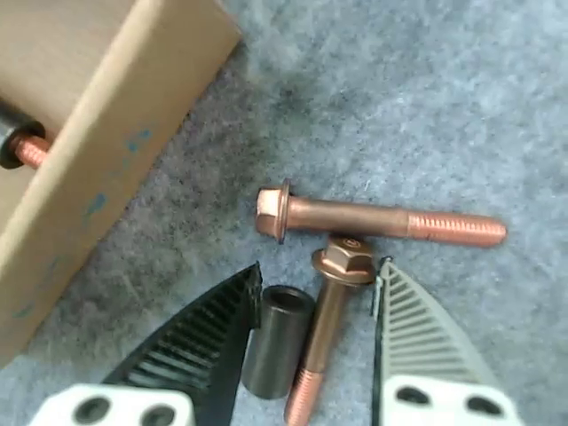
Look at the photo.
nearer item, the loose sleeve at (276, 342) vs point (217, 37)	Point (217, 37).
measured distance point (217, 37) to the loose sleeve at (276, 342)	0.100 meters.
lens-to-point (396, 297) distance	0.109 meters.
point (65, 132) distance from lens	0.091 meters.
